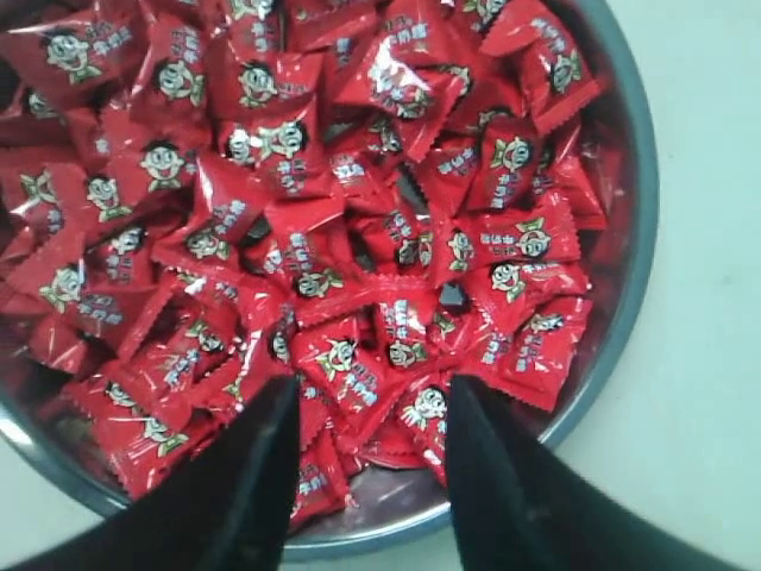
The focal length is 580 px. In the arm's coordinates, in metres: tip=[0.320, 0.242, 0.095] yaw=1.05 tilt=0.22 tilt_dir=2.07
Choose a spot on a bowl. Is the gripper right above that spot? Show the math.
Bowl: at (402, 504)
Going straight down, the gripper lands at: (345, 312)
Error right in the image ≈ 0.022 m
Error up in the image ≈ -0.072 m
Image right, in the arm's axes = (cos(yaw), sin(yaw)) = (cos(1.05), sin(1.05)) = (0.498, 0.867)
Image up, in the arm's axes = (-sin(yaw), cos(yaw)) = (-0.867, 0.498)
Move = error right × image right + error up × image up = 0.022 × (0.498, 0.867) + (-0.072) × (-0.867, 0.498) = (0.073, -0.017) m
New position = tip + move = (0.320, 0.242) + (0.073, -0.017) = (0.393, 0.225) m
Distance to move = √(0.073² + (-0.017)²) = 0.075 m
Lined up (within 0.02 m)? 0.075 ≥ 0.02, so no
